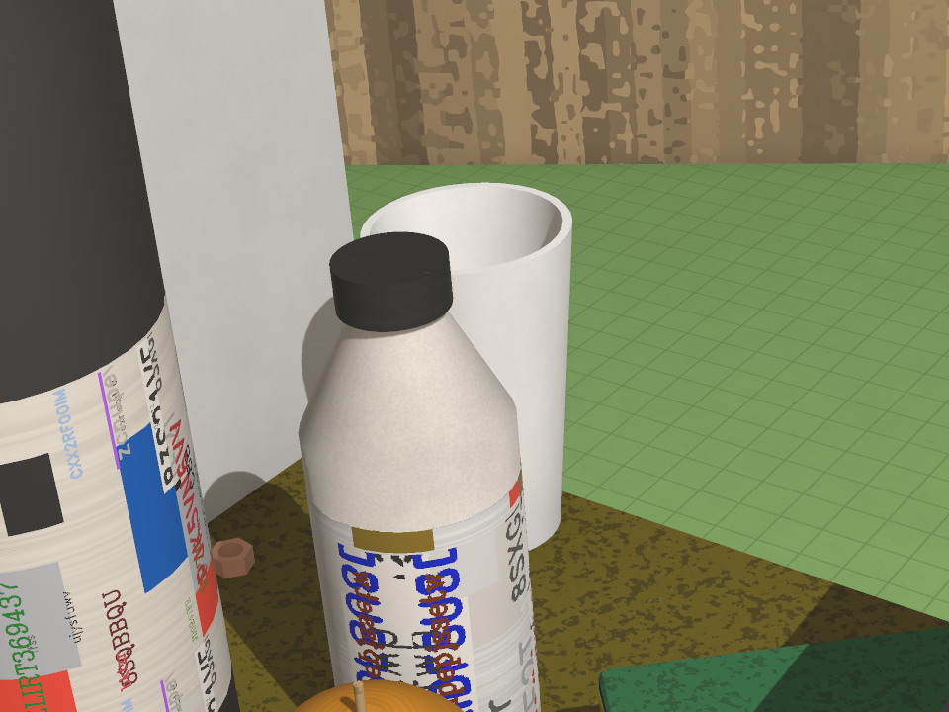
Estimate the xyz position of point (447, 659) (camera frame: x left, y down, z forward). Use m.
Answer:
(0.007, 0.080, 0.498)

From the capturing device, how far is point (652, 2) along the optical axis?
9.528 feet

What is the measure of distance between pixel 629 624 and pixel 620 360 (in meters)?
1.903

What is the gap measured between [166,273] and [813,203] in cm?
233.8

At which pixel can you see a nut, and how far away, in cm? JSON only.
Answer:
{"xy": [232, 558], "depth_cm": 62.6}

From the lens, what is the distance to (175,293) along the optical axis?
0.618 metres

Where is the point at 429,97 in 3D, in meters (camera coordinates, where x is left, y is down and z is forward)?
(0.073, -0.417, 3.047)

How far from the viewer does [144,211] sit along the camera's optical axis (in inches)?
17.62

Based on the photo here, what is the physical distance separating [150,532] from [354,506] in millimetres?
51

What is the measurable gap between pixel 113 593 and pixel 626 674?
0.142 metres

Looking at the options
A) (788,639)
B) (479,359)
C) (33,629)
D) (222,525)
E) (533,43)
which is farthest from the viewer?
(533,43)

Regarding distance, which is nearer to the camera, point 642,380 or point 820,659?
point 820,659

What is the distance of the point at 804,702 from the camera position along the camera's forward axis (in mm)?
496

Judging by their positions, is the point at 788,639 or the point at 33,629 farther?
the point at 788,639

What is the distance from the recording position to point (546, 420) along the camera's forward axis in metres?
0.606

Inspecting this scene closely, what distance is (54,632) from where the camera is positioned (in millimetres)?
457

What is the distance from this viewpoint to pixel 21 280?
16.34 inches

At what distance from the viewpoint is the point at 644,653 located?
57.6 centimetres
